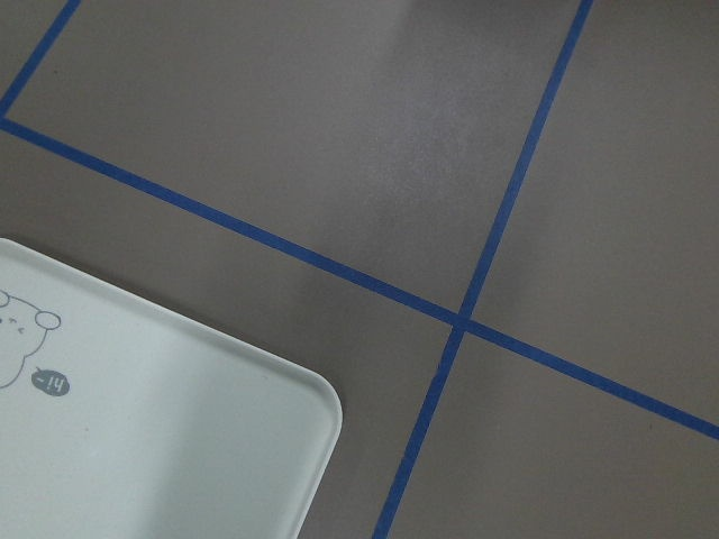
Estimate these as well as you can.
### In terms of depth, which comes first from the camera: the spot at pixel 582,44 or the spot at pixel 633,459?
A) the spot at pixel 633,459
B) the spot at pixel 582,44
A

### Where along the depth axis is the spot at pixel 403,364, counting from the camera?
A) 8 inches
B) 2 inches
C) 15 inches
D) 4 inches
C

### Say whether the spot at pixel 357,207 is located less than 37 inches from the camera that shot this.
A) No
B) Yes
B

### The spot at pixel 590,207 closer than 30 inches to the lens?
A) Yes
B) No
A

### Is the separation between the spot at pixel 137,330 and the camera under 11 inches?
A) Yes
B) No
B

